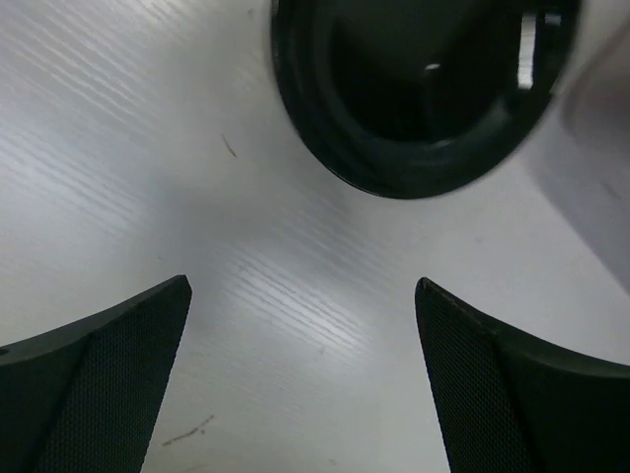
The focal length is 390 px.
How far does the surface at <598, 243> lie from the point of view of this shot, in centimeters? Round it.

28

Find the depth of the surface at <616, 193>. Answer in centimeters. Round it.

24

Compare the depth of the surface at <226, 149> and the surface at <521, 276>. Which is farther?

surface at <521, 276>

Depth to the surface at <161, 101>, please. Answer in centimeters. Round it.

17

